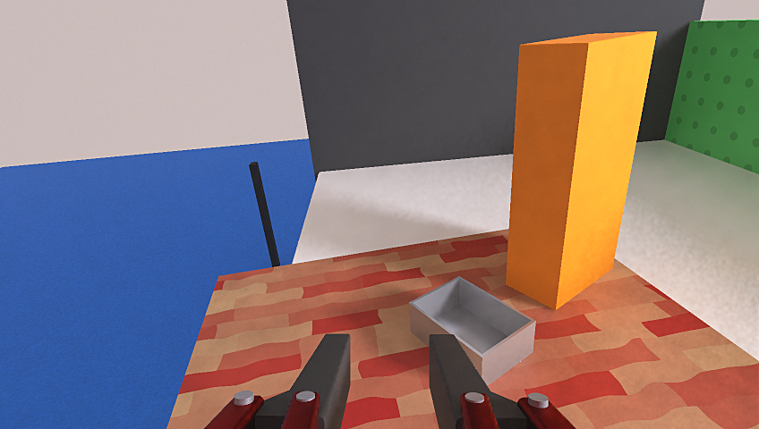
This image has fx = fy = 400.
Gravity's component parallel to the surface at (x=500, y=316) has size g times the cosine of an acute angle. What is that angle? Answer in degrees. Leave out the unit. 0
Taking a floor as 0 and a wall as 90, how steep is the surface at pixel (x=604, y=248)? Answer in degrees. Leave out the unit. 90
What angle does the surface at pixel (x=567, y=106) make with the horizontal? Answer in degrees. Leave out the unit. 90
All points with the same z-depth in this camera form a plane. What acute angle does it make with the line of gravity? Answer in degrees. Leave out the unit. 25
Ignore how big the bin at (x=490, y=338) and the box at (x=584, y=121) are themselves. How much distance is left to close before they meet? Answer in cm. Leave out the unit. 6
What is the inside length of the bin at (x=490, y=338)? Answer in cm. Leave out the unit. 9
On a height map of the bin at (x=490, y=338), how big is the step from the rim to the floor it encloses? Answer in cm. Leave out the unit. 3
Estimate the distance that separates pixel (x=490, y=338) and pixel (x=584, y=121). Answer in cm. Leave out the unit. 21
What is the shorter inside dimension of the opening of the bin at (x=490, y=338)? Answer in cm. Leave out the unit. 6
